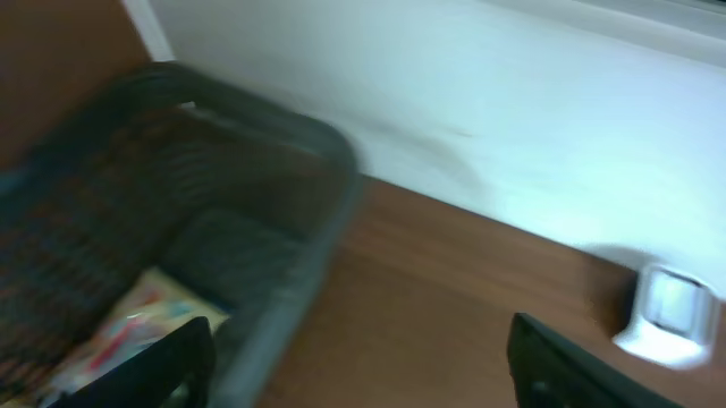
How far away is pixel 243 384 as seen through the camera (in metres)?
0.26

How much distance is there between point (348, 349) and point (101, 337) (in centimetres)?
31.8

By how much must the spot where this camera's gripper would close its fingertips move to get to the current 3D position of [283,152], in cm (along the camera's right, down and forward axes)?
(-9.1, -9.3, 32.2)

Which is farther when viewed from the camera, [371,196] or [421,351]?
[371,196]

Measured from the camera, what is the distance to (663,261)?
598 mm

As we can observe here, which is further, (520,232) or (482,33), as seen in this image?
(520,232)

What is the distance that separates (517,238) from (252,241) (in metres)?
0.45

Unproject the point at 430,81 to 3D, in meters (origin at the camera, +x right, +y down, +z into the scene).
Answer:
(0.086, -0.161, 0.479)

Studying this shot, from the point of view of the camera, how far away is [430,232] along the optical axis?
2.114 ft

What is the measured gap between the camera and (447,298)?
587 mm

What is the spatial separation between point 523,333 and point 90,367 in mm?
513

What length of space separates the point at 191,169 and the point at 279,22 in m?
0.24

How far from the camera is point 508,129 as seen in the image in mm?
496

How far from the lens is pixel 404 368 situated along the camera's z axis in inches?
20.83

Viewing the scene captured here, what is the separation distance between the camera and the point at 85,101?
0.37m

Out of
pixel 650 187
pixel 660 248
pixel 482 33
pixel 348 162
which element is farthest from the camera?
pixel 660 248

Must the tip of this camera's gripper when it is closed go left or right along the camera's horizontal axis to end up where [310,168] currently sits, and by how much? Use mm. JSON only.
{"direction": "left", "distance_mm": 60}

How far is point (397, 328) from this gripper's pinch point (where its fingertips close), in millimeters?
491

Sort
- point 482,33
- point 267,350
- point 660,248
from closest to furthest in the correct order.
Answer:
point 267,350 → point 482,33 → point 660,248

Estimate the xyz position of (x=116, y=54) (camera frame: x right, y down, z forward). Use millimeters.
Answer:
(-416, -252, 611)

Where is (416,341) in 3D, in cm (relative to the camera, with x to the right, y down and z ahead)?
(7.9, 20.5, 55.0)

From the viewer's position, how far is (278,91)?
602mm

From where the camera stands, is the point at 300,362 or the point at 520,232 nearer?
the point at 300,362

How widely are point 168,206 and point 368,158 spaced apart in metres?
0.33

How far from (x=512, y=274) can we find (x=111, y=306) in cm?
60.1

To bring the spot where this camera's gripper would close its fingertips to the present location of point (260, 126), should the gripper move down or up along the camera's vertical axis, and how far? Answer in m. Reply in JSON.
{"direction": "up", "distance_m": 0.119}

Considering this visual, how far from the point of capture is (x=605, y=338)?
0.57m
